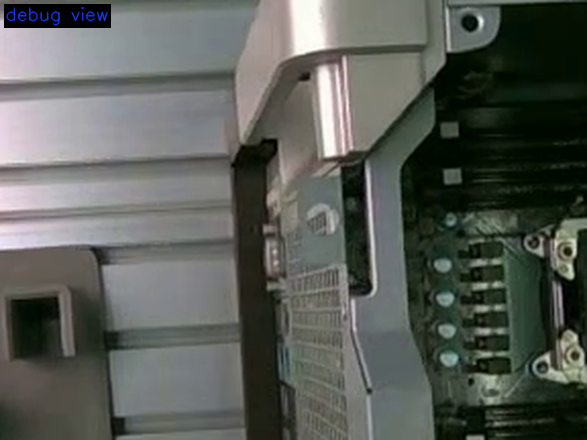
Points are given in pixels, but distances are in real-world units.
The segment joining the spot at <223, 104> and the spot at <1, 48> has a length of 11 centimeters.
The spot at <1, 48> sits 37 centimeters from the camera.
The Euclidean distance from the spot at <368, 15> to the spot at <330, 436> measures 13 centimeters.
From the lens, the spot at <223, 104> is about 39 centimeters away.
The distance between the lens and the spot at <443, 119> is 37 centimeters.
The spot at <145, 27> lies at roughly 38 centimeters from the camera.
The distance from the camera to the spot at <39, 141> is 37 centimeters.
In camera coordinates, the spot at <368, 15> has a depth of 22 centimeters.
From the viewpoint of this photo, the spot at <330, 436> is 26 centimeters away.
